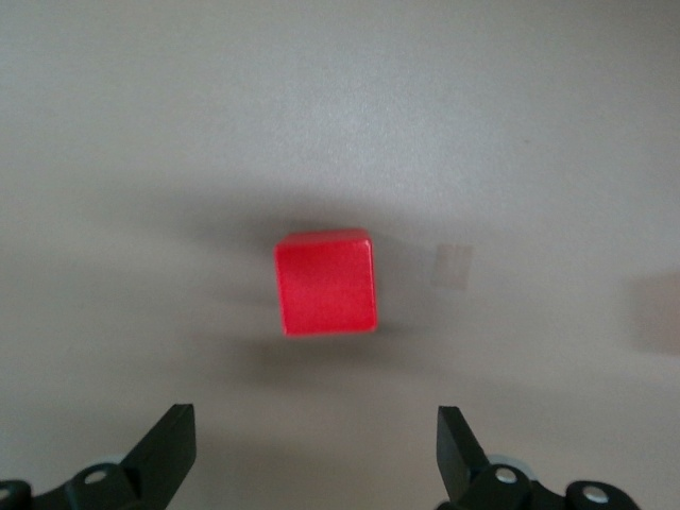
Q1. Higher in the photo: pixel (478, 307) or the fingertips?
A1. Pixel (478, 307).

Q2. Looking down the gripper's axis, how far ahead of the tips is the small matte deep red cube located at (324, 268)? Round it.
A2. Approximately 0.06 meters.

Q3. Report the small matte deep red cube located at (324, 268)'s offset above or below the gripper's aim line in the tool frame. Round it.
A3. Up by 0.05 meters.

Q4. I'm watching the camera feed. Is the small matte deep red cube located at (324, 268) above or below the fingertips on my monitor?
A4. Above.

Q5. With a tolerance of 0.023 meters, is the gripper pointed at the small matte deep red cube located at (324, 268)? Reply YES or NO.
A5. NO.

